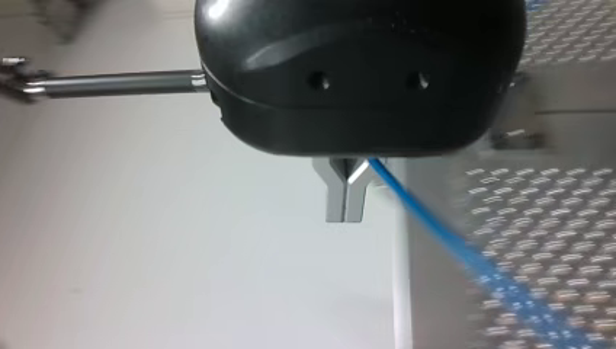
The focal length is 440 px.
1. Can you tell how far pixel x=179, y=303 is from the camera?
about 39 centimeters
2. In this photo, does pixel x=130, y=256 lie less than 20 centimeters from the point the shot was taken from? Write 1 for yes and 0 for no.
0
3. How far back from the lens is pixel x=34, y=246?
about 46 centimeters
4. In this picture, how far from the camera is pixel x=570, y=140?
about 39 centimeters
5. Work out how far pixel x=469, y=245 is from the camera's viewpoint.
about 36 centimeters
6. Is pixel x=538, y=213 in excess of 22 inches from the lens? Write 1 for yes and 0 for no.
0
